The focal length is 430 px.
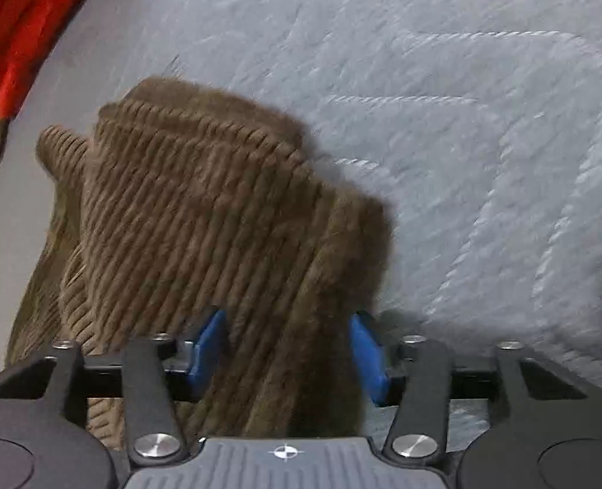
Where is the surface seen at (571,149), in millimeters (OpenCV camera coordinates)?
(95, -32, 130)

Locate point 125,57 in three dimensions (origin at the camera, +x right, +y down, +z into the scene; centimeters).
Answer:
(-18.2, -19.2, 40.0)

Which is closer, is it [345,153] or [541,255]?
[541,255]

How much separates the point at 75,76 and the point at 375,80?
0.480 metres

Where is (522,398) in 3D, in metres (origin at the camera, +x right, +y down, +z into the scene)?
(0.040, 0.028, 0.069)

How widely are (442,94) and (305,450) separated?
152 mm

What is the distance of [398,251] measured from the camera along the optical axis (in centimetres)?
17.0

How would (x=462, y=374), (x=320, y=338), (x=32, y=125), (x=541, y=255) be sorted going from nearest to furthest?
1. (x=462, y=374)
2. (x=541, y=255)
3. (x=320, y=338)
4. (x=32, y=125)

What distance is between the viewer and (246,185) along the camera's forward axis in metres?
0.176

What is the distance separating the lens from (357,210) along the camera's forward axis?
174 mm

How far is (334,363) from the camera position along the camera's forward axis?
0.173 metres

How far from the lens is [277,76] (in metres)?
0.235

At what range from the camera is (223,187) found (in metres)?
0.179

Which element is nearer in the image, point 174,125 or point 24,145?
point 174,125

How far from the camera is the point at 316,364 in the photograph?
170 mm

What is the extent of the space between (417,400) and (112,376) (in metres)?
0.063

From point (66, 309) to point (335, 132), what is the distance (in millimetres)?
163

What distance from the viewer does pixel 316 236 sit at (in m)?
0.176

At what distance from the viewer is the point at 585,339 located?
0.403 feet

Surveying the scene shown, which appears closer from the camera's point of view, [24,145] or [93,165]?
[93,165]

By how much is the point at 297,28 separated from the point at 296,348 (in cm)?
17.7

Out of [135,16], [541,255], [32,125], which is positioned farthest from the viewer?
[32,125]

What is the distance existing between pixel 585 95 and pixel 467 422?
12.0cm
